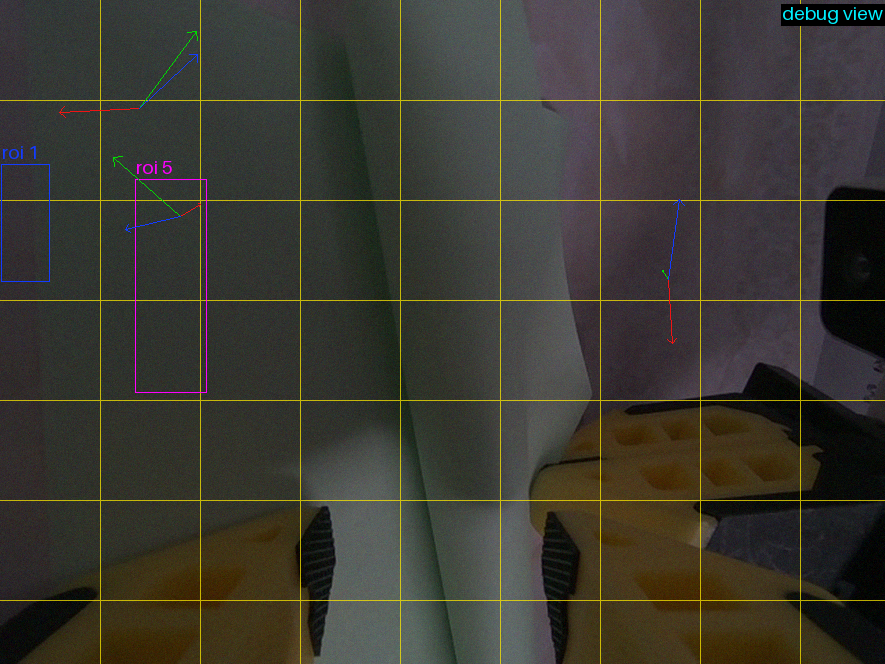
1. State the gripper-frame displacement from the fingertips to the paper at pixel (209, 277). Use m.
Left 0.031 m, then up 0.047 m, then back 0.000 m.
